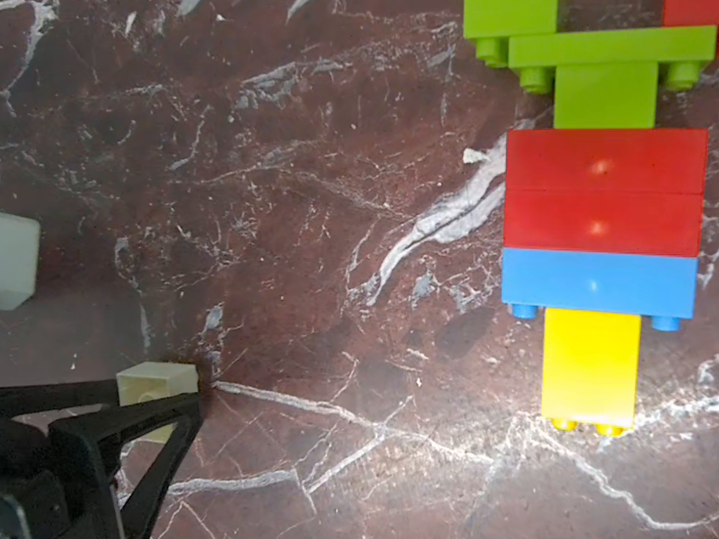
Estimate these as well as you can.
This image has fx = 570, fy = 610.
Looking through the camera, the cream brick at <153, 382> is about 28.0cm away.
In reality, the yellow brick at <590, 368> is 3.2cm wide.
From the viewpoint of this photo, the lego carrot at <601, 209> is 19.3cm away.
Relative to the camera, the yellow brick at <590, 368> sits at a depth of 20.2cm.
